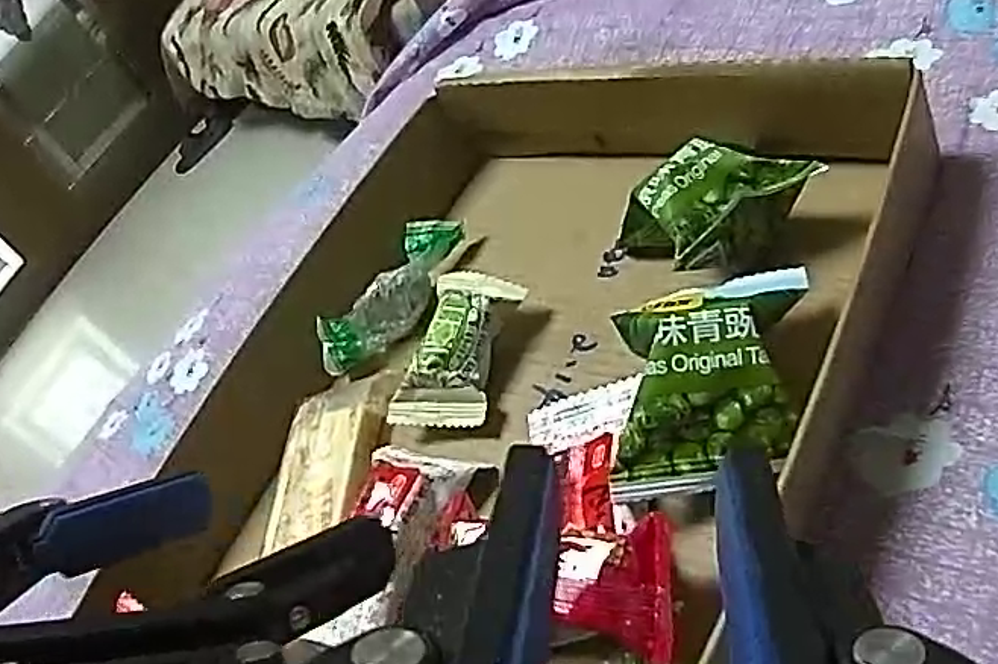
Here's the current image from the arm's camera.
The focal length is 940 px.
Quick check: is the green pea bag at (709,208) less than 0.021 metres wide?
No.
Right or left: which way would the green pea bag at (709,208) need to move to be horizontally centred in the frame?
left
